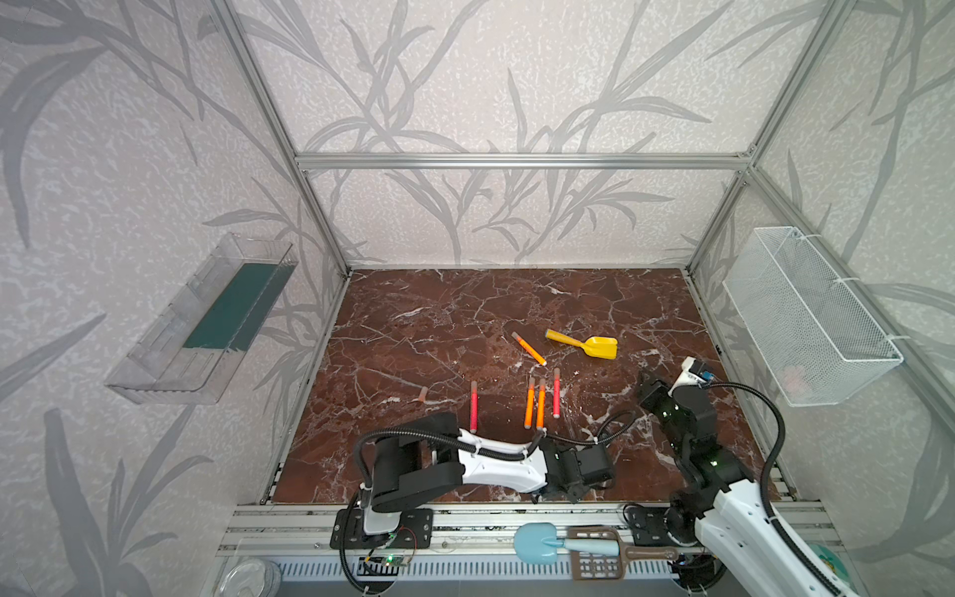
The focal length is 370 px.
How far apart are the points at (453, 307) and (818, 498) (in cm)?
98.9
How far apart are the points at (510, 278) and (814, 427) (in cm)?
85.0
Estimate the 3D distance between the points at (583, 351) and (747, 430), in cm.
43.1
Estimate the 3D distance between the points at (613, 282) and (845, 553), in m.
0.806
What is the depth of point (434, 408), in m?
0.924
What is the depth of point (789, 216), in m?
0.829
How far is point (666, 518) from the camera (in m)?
0.751
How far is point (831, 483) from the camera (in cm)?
76.0
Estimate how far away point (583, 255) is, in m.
1.257
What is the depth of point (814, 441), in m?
0.801
